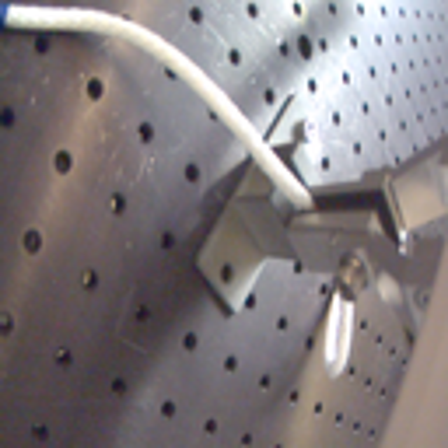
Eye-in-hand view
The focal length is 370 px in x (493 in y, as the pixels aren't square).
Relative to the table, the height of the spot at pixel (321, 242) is 0.06 meters.
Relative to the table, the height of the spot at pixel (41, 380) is 0.00 meters.
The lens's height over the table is 0.14 meters.
